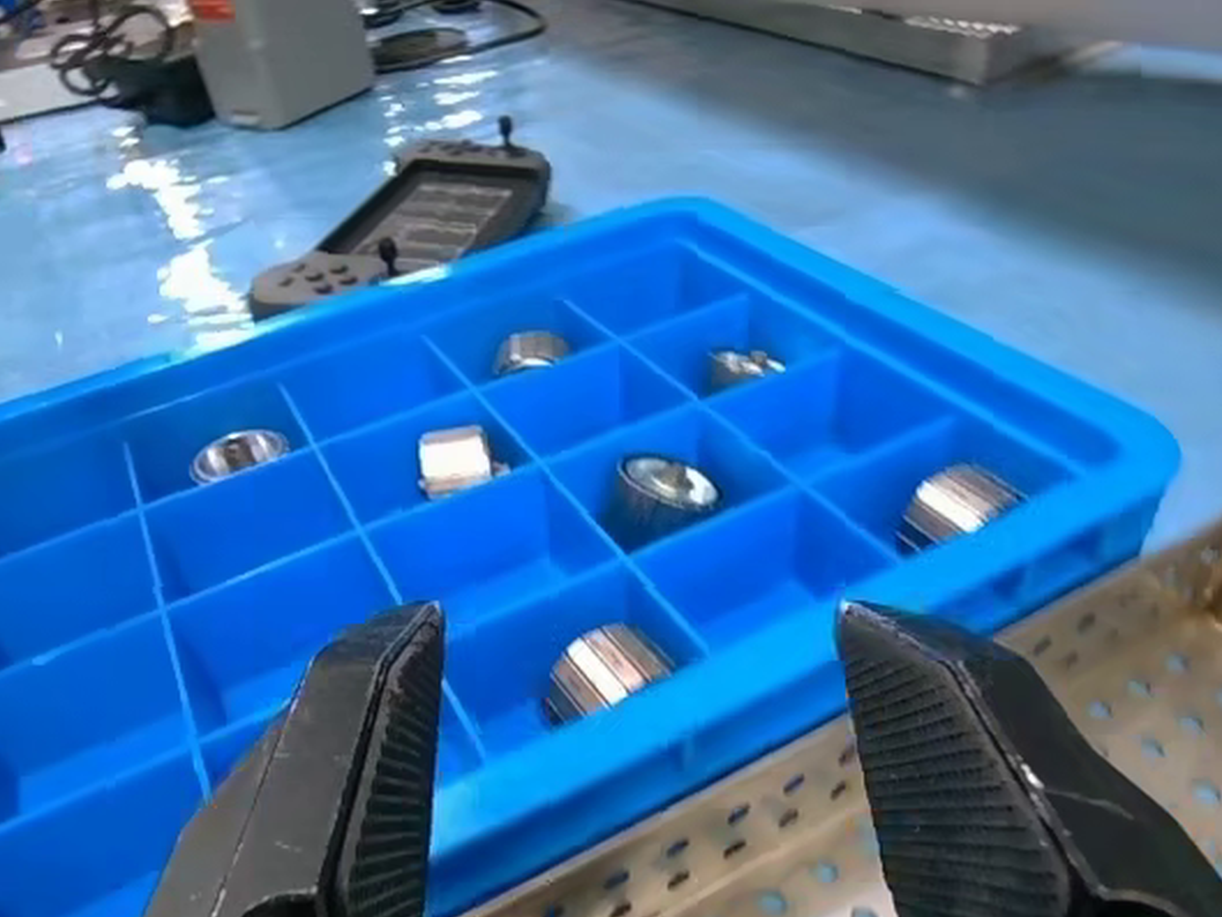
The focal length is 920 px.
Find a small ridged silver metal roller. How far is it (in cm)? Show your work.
Location: (962, 497)
Endpoints: (899, 530), (1000, 479)
Apparent size = sqrt((1000 - 899)^2 + (530 - 479)^2) = 113 px
Physical size ≈ 2.8 cm
Depth = focal length * physical size / apparent size = 920 * 2.8 / 113 = 22.8 cm
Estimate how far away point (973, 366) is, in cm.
25.5
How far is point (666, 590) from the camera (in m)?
0.24
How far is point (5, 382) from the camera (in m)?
0.45
